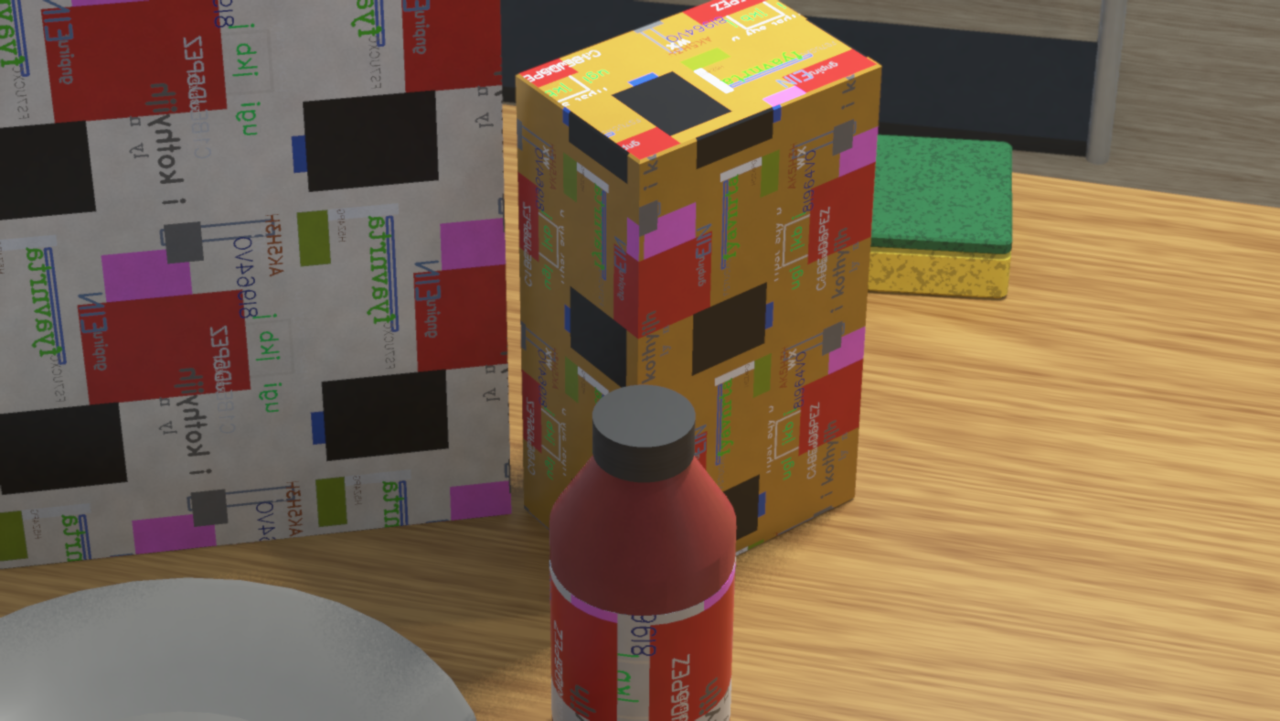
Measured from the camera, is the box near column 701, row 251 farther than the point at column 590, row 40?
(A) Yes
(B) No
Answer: (B) No
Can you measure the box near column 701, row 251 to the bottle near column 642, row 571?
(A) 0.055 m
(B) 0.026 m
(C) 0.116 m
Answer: (C) 0.116 m
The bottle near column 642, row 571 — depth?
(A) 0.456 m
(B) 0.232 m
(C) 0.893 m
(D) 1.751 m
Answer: (C) 0.893 m
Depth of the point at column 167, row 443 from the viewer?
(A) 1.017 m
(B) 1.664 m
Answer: (A) 1.017 m
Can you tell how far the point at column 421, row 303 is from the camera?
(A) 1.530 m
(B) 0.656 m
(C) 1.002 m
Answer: (C) 1.002 m
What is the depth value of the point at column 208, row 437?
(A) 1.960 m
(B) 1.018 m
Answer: (B) 1.018 m
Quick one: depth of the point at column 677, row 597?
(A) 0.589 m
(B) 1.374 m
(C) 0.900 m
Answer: (C) 0.900 m
